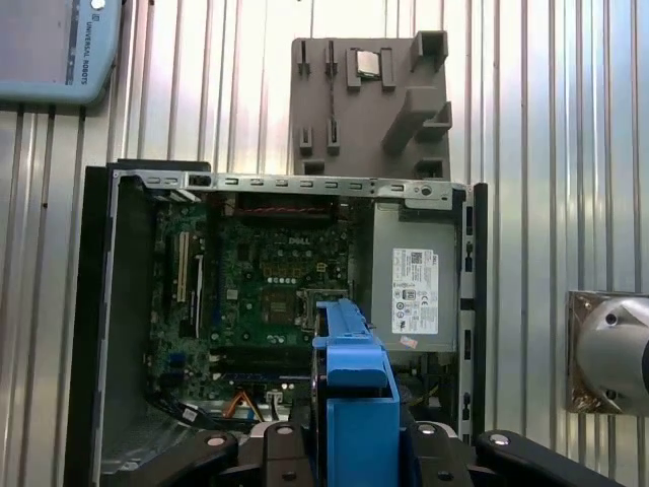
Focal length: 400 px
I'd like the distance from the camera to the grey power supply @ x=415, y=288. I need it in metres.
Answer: approx. 0.371 m
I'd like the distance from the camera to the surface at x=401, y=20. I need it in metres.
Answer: approx. 0.554 m
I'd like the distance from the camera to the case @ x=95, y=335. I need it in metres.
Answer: approx. 0.342 m
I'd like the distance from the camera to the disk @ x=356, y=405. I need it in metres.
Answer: approx. 0.120 m
